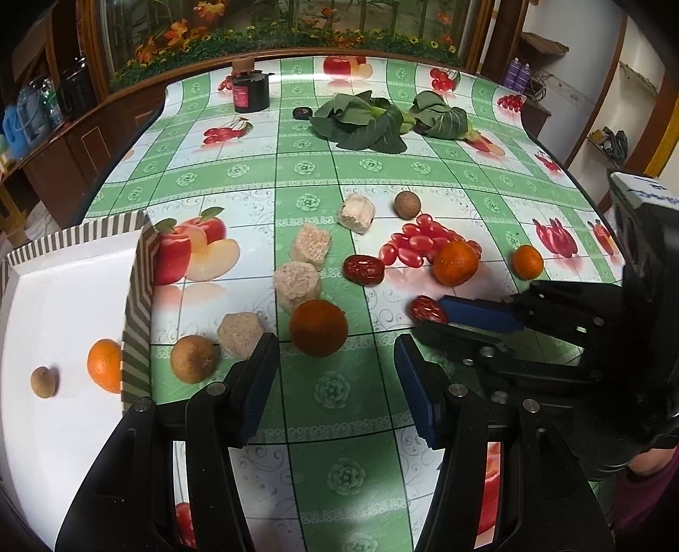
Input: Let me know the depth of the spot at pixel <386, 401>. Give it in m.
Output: 0.137 meters
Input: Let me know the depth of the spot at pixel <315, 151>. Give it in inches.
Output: 10.3 inches
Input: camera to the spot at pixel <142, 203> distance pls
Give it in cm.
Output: 20.9 centimeters
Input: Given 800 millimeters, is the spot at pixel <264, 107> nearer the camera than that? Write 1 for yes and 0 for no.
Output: 1
